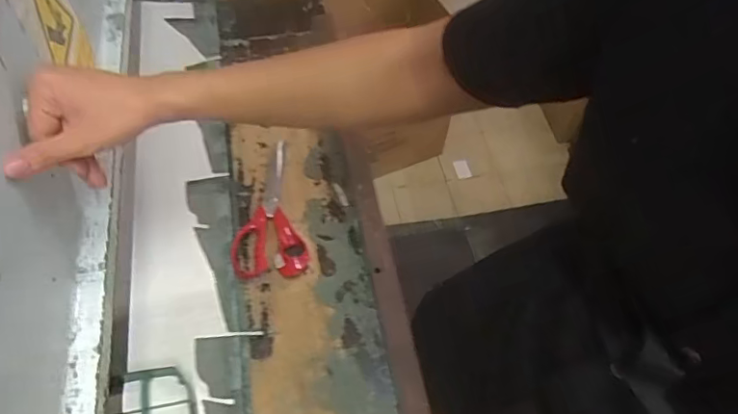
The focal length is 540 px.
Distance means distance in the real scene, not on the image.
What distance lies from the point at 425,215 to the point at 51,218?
154.8cm

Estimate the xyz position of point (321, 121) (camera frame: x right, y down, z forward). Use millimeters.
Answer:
(-43, -78, 488)

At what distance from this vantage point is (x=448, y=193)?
199.7 centimetres

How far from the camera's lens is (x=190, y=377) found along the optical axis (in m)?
0.544

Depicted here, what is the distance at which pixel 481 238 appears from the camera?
1782 millimetres

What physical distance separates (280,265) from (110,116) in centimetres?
26.6

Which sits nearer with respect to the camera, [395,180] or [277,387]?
[277,387]

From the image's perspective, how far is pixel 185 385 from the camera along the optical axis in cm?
53.4

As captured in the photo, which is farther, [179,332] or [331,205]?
[331,205]

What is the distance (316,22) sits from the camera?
85.4 cm

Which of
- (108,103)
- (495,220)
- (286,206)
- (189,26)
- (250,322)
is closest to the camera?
(108,103)

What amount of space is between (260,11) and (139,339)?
1.960 ft

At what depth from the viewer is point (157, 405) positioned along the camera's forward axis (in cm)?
51.9

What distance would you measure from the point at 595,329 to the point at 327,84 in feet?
0.941

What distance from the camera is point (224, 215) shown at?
0.655 meters

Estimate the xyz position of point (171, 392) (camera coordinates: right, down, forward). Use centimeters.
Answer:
(-19.4, 18.2, 52.6)

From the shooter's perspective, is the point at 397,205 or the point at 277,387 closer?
the point at 277,387

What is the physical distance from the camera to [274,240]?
2.108 ft

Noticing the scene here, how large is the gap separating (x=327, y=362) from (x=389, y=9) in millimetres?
1413

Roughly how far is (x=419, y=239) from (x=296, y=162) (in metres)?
1.077

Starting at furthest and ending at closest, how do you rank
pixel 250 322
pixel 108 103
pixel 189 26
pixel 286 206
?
1. pixel 189 26
2. pixel 286 206
3. pixel 250 322
4. pixel 108 103

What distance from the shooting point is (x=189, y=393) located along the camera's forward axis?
1.742 feet

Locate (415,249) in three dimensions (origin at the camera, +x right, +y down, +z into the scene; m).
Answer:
(0.149, 0.136, 1.707)
